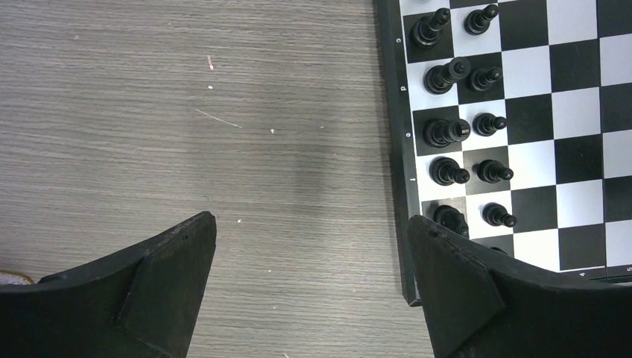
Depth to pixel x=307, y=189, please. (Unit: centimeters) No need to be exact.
24 cm.
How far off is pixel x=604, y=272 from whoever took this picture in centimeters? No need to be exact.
Approximately 23 cm.
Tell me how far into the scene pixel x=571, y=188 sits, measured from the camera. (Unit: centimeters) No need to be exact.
About 22 cm.
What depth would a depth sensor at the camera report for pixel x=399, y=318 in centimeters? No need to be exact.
About 25 cm from the camera.
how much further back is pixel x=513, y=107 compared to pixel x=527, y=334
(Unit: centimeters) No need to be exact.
Depth difference is 15 cm.
